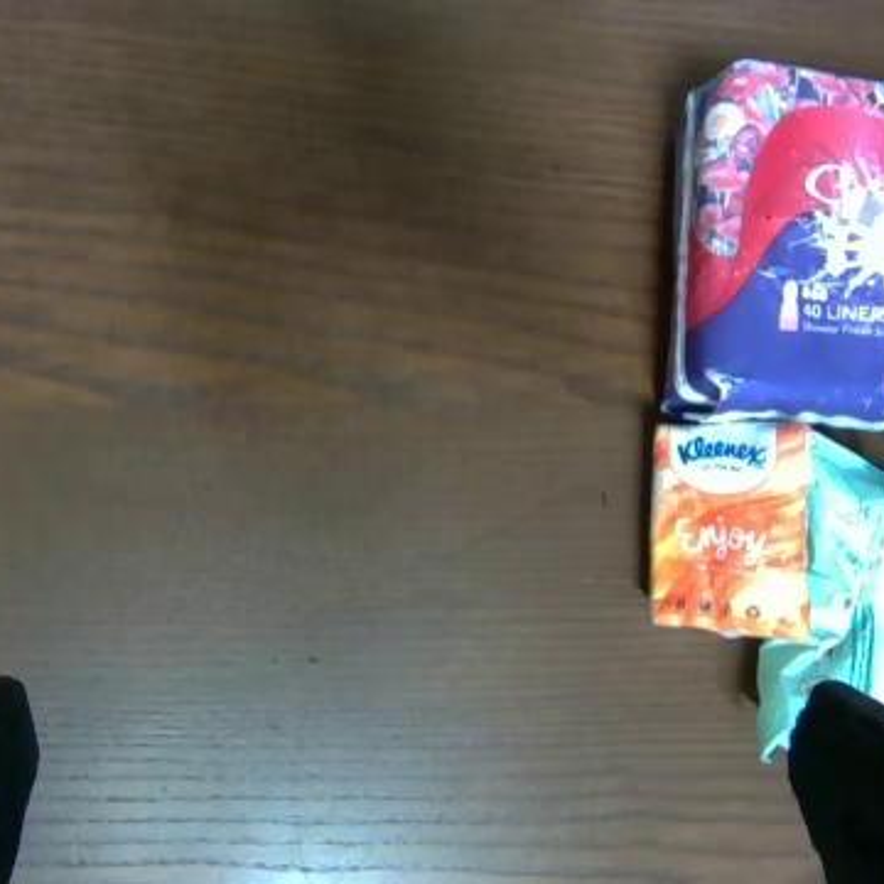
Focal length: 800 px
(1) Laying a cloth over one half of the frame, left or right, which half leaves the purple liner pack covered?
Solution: Right
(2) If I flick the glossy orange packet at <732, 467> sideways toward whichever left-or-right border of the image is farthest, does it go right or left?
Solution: Left
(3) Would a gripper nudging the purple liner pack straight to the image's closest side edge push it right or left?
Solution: Right
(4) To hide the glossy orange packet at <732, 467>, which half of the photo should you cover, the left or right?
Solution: Right
